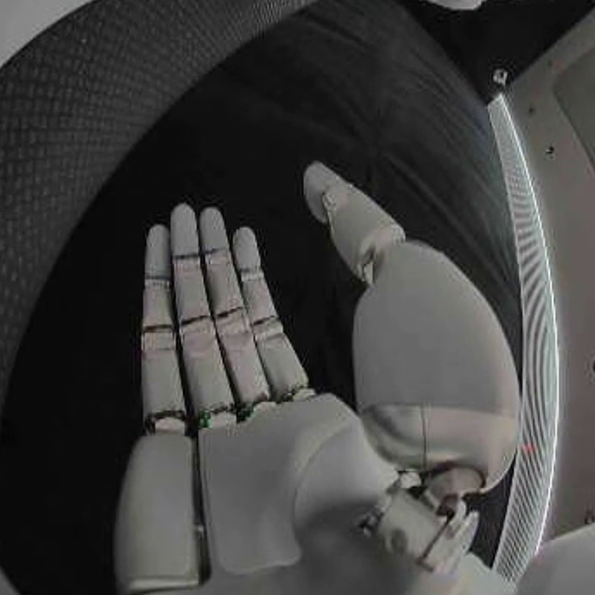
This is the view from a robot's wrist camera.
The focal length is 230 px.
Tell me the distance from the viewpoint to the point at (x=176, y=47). 16.8 cm
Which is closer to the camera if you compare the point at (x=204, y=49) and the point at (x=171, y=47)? The point at (x=171, y=47)
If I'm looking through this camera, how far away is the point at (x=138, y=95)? 16.4 cm
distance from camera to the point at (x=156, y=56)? 15.1 cm
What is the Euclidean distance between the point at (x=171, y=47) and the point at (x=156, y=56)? 2.2 cm
